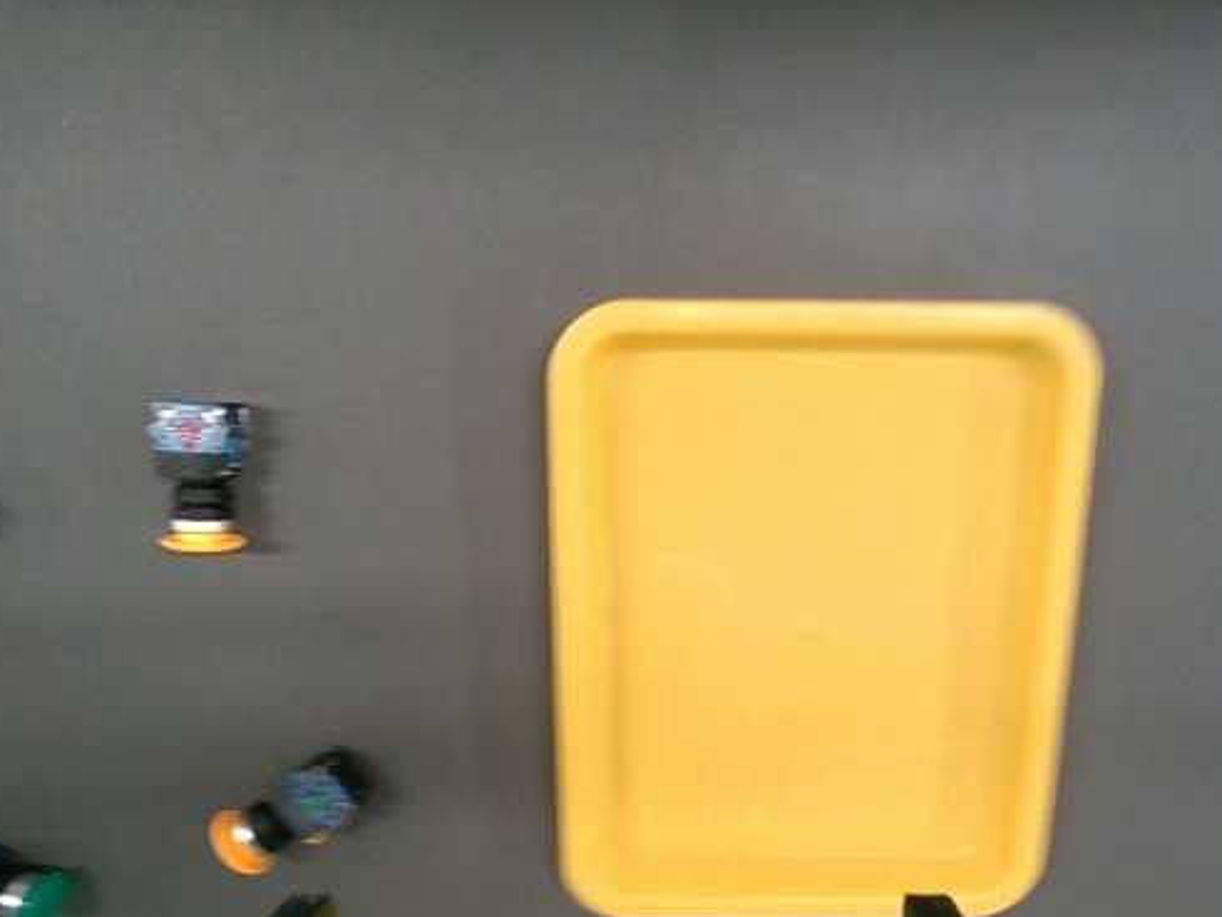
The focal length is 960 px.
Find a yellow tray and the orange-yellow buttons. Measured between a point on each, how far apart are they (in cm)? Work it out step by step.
Yellow tray: at (820, 600), depth ~ 52.2 cm
Orange-yellow buttons: at (194, 470), depth ~ 47.7 cm
Gap across the image ~ 32.5 cm
Depth gap = 52.2 - 47.7 = 4.5 cm
Straight-line distance = sqrt(gap across the image**2 + depth gap**2) = sqrt(32.5**2 + 4.5**2) = 32.8 cm
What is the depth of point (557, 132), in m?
0.46
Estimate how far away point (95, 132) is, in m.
0.46
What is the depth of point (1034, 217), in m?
0.47
